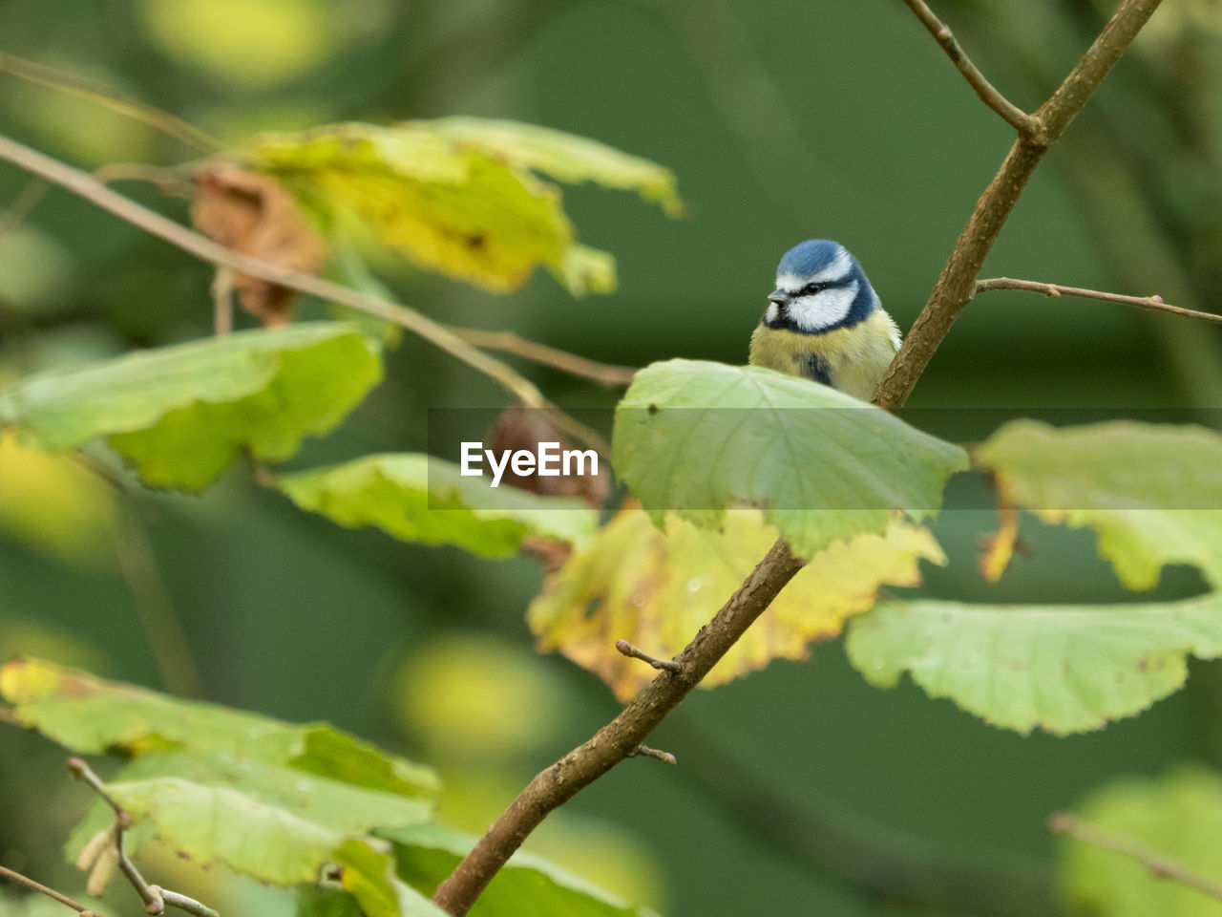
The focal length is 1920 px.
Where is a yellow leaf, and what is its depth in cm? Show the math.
Pixel: (699, 585)
Endpoints: (527, 614), (945, 559)
Span in the image = sqrt((945 - 527)^2 + (614 - 559)^2) = 422 px
Actual span ≈ 13.1 cm
Depth = focal length * actual span / span in the image = 1920 * 13.1 / 422 = 59.6 cm
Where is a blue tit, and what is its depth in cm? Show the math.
Pixel: (825, 322)
Endpoints: (789, 251), (868, 400)
Span in the image = sqrt((868 - 789)^2 + (400 - 251)^2) = 169 px
Actual span ≈ 5.4 cm
Depth = focal length * actual span / span in the image = 1920 * 5.4 / 169 = 61.3 cm
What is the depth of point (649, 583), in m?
0.594
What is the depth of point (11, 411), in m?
0.592
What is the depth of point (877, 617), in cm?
59.3
